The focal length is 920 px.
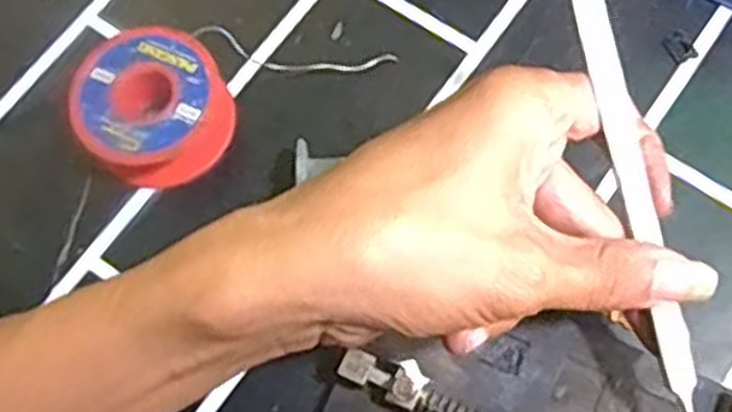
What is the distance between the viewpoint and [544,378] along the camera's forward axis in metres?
0.31

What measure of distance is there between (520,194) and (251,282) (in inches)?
3.02

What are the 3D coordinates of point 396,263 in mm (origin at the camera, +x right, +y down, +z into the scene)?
(8, 14, 235)

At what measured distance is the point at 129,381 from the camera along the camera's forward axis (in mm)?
267

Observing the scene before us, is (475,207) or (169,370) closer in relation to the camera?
(475,207)

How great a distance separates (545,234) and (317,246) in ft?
0.21

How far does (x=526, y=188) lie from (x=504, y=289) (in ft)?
0.10

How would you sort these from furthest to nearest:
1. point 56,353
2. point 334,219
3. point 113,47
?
point 113,47
point 56,353
point 334,219

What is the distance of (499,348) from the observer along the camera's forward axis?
31.2cm

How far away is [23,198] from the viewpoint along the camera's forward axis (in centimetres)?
35.5

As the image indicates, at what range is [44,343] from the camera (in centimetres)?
26.4

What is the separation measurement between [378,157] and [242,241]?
0.04 m

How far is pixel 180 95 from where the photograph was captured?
331mm

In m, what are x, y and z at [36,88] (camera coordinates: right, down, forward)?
(-0.131, -0.047, 0.369)

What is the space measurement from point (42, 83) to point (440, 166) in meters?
0.20

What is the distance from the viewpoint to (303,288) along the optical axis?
237mm

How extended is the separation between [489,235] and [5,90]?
221 mm

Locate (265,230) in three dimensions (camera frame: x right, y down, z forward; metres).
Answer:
(-0.026, 0.006, 0.242)

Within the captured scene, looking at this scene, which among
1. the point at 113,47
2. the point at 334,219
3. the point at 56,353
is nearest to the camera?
the point at 334,219

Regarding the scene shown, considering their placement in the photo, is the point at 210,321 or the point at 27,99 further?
the point at 27,99

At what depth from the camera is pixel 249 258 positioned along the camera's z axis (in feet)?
0.79

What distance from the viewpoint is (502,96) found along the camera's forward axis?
0.25 metres

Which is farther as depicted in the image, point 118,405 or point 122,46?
point 122,46
